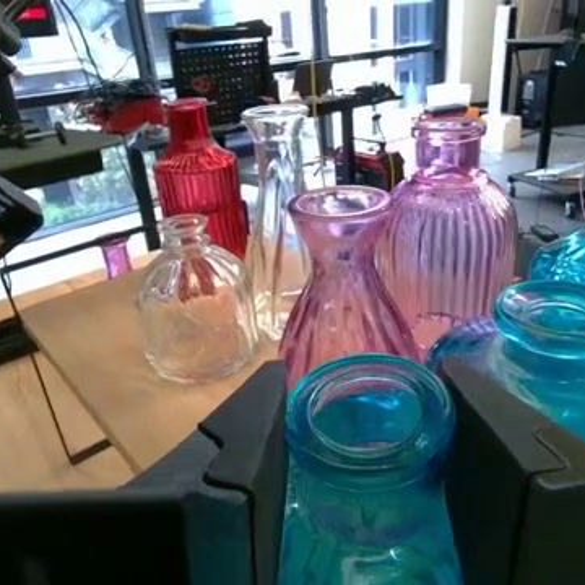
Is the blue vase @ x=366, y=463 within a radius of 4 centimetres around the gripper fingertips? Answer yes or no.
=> Yes
